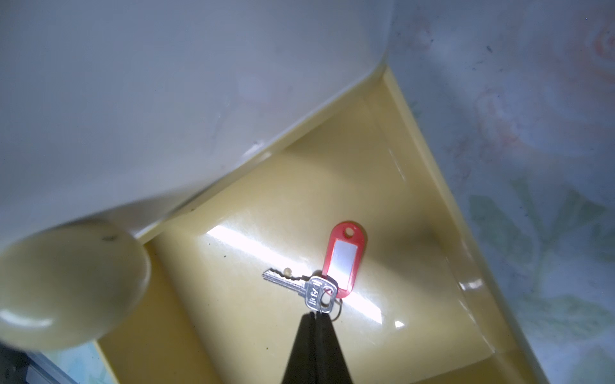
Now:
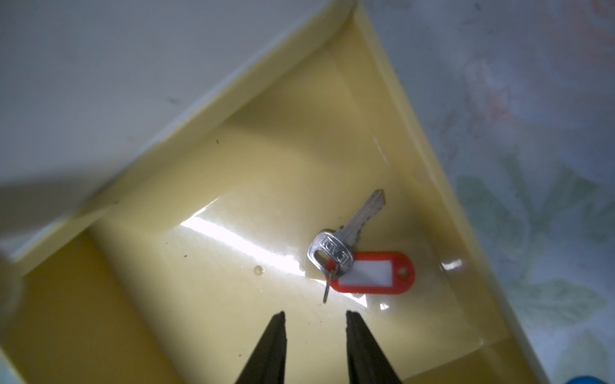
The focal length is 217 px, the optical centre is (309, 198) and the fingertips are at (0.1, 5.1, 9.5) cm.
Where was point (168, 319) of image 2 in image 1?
[205, 311]
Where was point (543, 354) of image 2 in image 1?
[552, 366]
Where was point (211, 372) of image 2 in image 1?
[240, 361]
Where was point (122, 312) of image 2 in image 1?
[170, 302]
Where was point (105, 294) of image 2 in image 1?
[158, 285]
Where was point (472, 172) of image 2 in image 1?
[484, 192]
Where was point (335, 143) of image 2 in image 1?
[360, 164]
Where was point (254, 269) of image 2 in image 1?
[284, 271]
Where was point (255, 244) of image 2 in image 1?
[285, 248]
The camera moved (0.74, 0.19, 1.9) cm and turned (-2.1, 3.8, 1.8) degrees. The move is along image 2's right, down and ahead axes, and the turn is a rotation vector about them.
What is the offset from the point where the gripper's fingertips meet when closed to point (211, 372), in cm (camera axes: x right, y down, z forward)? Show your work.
Match in image 1: (240, 361)
Lens distortion: small
With the camera's turn undone = (240, 361) rotated by (2.1, -3.8, -1.8) degrees = (231, 355)
Parallax in x = 231 - 211 = 20 px
Pixels from centre = 231 - 309 = -78 px
Depth = (focal length * move right - pixels from centre * move ahead) / parallax = (217 * 0.74 - (-78) * 1.9) / 20 = (160.58 - (-148.2)) / 20 = 308.78 / 20 = 15.4 cm
Right of the camera: about -7.1 cm
Down from the camera: about 11.6 cm
From the fingertips = (right, down, depth) - fingertips = (-7.1, 11.6, 15.4) - (0.1, 5.1, 9.5) = (-7.2, 6.5, 5.9) cm
Between the fingers? no
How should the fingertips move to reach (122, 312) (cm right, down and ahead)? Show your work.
Match in image 1: (170, 302)
Lens distortion: small
With the camera's turn undone = (170, 302) rotated by (2.1, -3.8, -1.8) degrees = (155, 301)
Parallax in x = 155 - 122 = 33 px
Pixels from centre = 155 - 309 = -154 px
Depth = (focal length * move right - pixels from centre * move ahead) / parallax = (217 * 0.74 - (-154) * 1.9) / 33 = (160.58 - (-292.6)) / 33 = 453.18 / 33 = 13.7 cm
Right of the camera: about -11.9 cm
Down from the camera: about 6.8 cm
From the fingertips = (right, down, depth) - fingertips = (-11.9, 6.8, 13.7) - (0.1, 5.1, 9.5) = (-12.0, 1.7, 4.2) cm
Between the fingers? no
